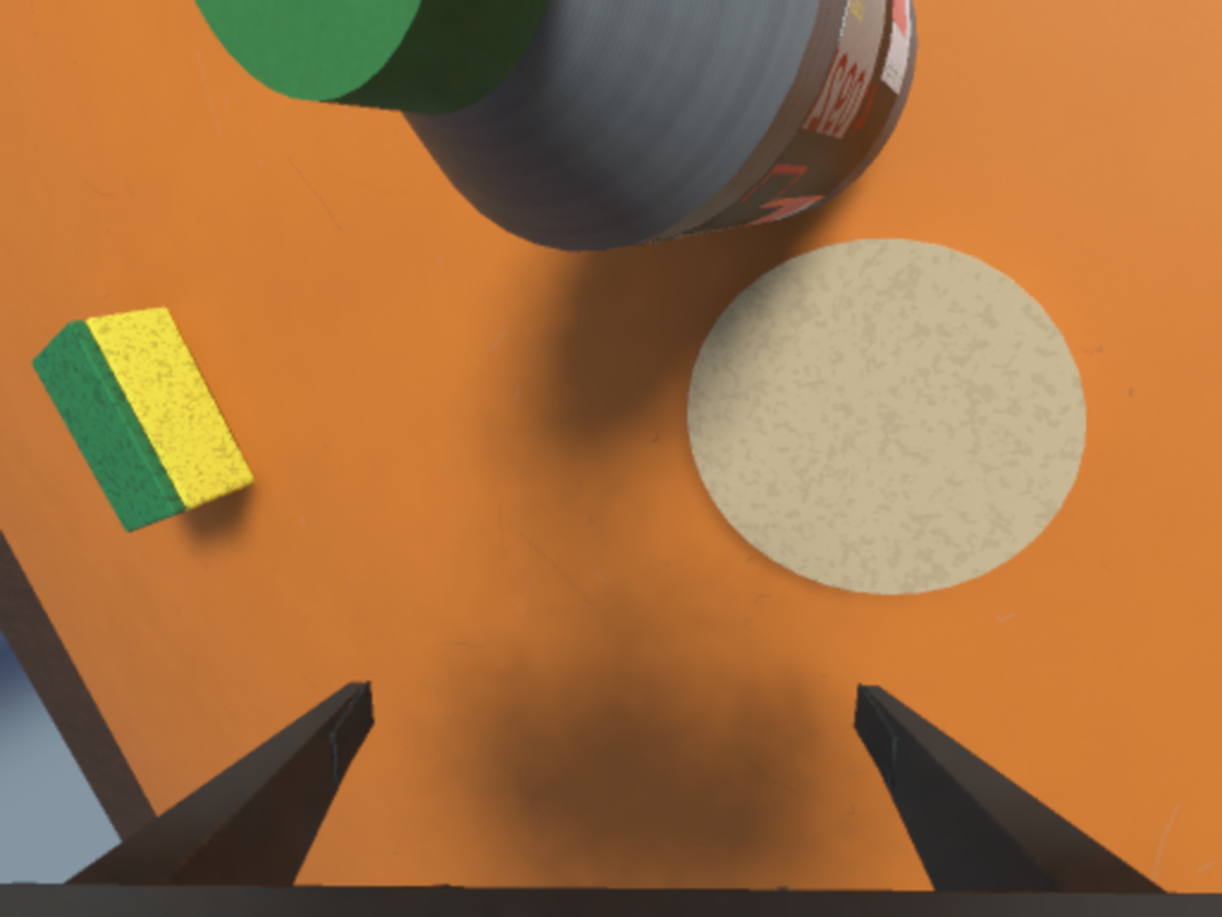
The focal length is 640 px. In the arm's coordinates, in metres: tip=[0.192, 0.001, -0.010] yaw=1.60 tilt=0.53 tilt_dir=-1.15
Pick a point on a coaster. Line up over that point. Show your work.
Coaster: at (886, 416)
Going straight down, the gripper lands at: (730, 542)
Offset right in the picture ≈ 0.036 m
Offset up in the picture ≈ 0.047 m
Picture right, in the arm's axes = (cos(yaw), sin(yaw)) = (cos(1.60), sin(1.60)) = (-0.029, 1.000)
Picture up, in the arm's axes = (-sin(yaw), cos(yaw)) = (-1.000, -0.029)
Move = offset right × picture right + offset up × picture up = 0.036 × (-0.029, 1.000) + 0.047 × (-1.000, -0.029) = (-0.048, 0.035) m
Goal = tip + move = (0.192, 0.001) + (-0.048, 0.035) = (0.144, 0.036) m
Distance to move = √((-0.048)² + 0.035²) = 0.059 m
Already lined up (within 0.02 m)? 0.059 ≥ 0.02, so no
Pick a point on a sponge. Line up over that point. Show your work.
Sponge: at (142, 414)
Going straight down, the gripper lands at: (730, 542)
Offset right in the picture ≈ -0.251 m
Offset up in the picture ≈ 0.007 m
Picture right, in the arm's axes = (cos(yaw), sin(yaw)) = (cos(1.60), sin(1.60)) = (-0.029, 1.000)
Picture up, in the arm's axes = (-sin(yaw), cos(yaw)) = (-1.000, -0.029)
Move = offset right × picture right + offset up × picture up = -0.251 × (-0.029, 1.000) + 0.007 × (-1.000, -0.029) = (0.000, -0.251) m
Goal = tip + move = (0.192, 0.001) + (0.000, -0.251) = (0.192, -0.250) m
Distance to move = √(0.000² + (-0.251)²) = 0.251 m
Already lined up (within 0.02 m)? 0.251 ≥ 0.02, so no
